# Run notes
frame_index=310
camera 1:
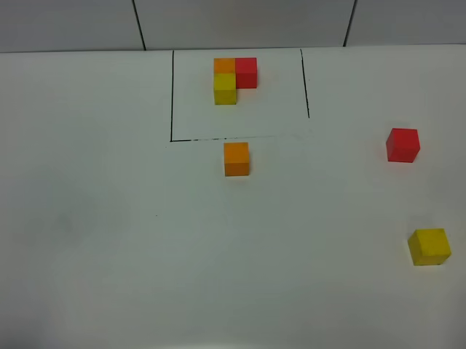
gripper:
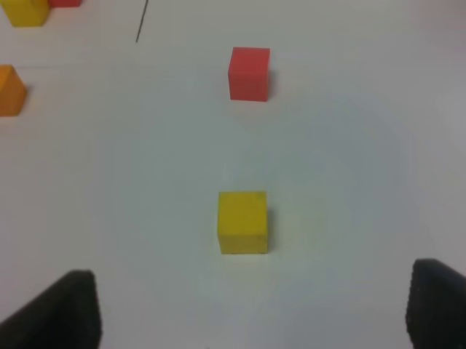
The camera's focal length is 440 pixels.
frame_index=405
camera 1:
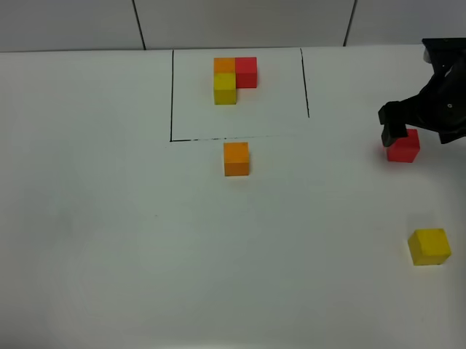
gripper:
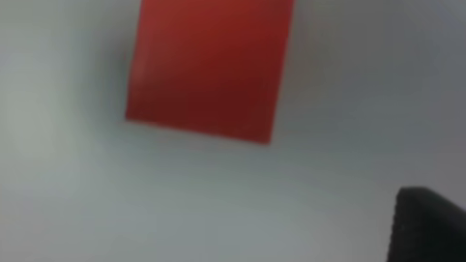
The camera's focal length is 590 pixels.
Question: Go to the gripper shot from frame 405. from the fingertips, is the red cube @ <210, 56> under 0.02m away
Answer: no

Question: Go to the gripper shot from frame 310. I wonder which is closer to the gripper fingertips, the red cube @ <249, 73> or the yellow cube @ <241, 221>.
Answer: yellow cube

